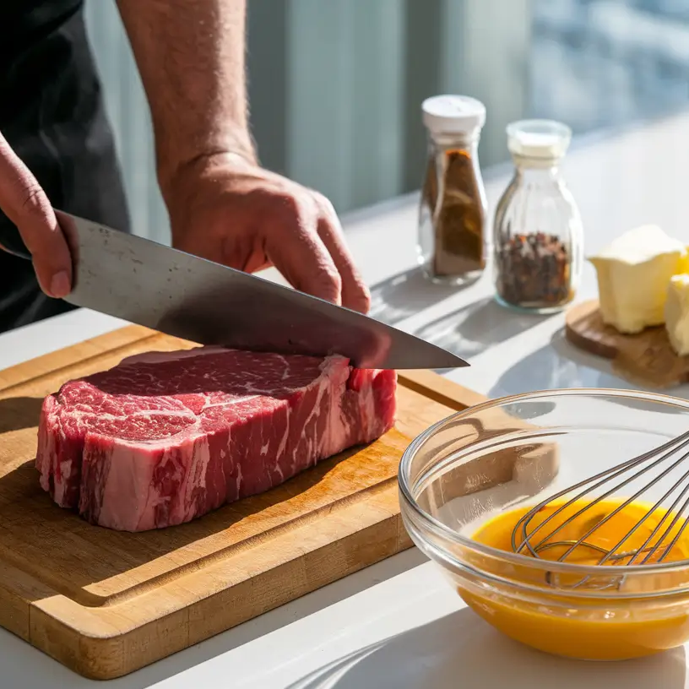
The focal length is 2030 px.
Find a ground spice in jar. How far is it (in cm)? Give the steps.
Pixel: (457, 215)
Opposite edges: (453, 149), (460, 275)
Apparent size = √((460 - 453)² + (275 - 149)²) = 126 px
Physical size ≈ 7.9 cm
Depth = focal length × physical size / apparent size = 2030 × 7.9 / 126 = 127.3 cm
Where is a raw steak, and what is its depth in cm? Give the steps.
Pixel: (201, 431)
Opposite edges: (37, 462), (393, 392)
Apparent size = √((393 - 37)² + (462 - 392)²) = 363 px
Physical size ≈ 17.8 cm
Depth = focal length × physical size / apparent size = 2030 × 17.8 / 363 = 99.5 cm
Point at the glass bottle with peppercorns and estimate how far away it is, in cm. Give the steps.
Pixel: (537, 222)
Opposite edges: (537, 120), (537, 311)
Apparent size = 311 - 120 = 191 px
Physical size ≈ 11.5 cm
Depth = focal length × physical size / apparent size = 2030 × 11.5 / 191 = 122.2 cm
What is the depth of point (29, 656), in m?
0.91
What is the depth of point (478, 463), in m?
0.95
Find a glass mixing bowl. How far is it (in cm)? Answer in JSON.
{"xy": [561, 459], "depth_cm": 98.2}
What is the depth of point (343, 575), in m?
0.96
